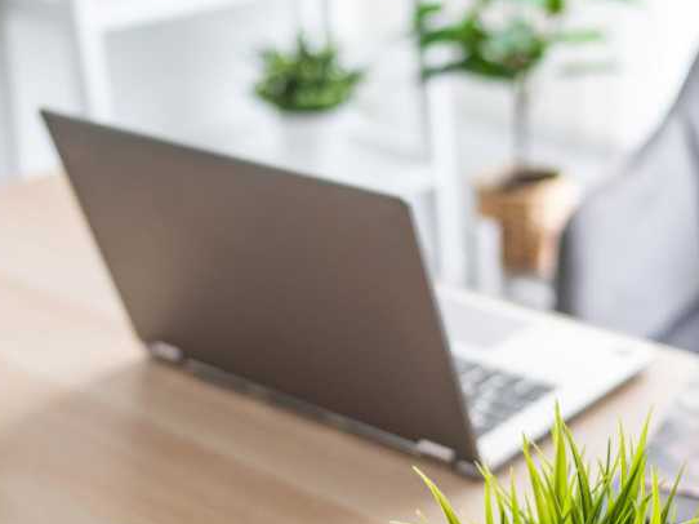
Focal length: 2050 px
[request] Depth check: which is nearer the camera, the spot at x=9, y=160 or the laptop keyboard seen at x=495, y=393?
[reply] laptop keyboard seen at x=495, y=393
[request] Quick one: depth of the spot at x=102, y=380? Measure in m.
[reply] 1.67
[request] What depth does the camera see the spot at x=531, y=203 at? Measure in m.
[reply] 2.74
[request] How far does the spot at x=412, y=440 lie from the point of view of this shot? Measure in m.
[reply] 1.54
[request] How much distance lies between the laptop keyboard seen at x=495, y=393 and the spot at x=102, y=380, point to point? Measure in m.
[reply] 0.33
